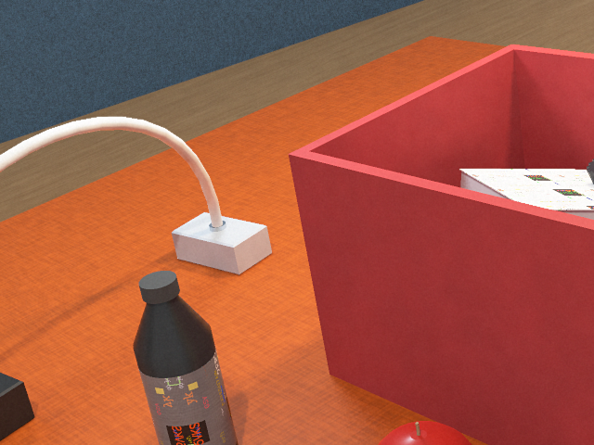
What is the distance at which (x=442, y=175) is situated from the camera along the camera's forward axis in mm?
1067

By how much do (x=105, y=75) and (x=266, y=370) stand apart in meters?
3.587

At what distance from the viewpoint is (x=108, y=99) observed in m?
4.533

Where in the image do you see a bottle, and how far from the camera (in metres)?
(180, 368), 0.878 metres

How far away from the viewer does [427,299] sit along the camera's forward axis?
88.8 cm

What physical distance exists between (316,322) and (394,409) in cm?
18.1

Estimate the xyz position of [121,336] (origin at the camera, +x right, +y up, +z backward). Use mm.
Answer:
(-182, -118, -1173)

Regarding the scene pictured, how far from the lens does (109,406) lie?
1.053 m

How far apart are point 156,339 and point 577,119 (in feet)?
1.529

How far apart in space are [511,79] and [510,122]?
4.3 centimetres

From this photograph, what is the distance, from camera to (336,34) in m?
4.933

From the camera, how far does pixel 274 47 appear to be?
4.863 m

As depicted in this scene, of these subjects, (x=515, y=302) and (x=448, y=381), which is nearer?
(x=515, y=302)

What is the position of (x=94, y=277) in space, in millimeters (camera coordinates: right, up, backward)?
(-235, -64, -1311)

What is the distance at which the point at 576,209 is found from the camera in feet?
2.729

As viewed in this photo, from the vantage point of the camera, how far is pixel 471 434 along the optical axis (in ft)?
3.006

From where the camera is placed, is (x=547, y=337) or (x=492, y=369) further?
(x=492, y=369)

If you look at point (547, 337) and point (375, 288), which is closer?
point (547, 337)
